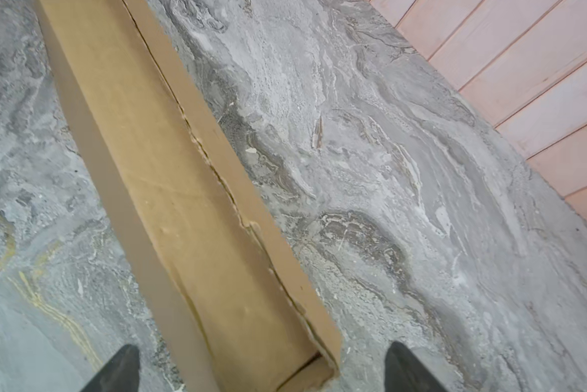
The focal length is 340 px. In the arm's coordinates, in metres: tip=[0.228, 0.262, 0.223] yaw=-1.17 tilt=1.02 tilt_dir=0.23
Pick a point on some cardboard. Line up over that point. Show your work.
Cardboard: at (249, 331)
Where the gripper would land: (222, 367)
Offset right in the picture ≈ 0.010 m
Offset up in the picture ≈ 0.012 m
Picture right, in the arm's axes = (cos(yaw), sin(yaw)) = (cos(-1.17), sin(-1.17)) = (0.390, -0.921)
Picture up, in the arm's axes = (-sin(yaw), cos(yaw)) = (0.921, 0.390)
Move = offset right · picture right + offset up · picture up = 0.010 · (0.390, -0.921) + 0.012 · (0.921, 0.390) = (0.015, -0.005) m
Goal = tip + move = (0.228, 0.262) + (0.015, -0.005) = (0.243, 0.257) m
Length of the move = √(0.015² + (-0.005)²) = 0.016 m
Lined up before the move (within 0.02 m)? 0.016 < 0.02, so yes
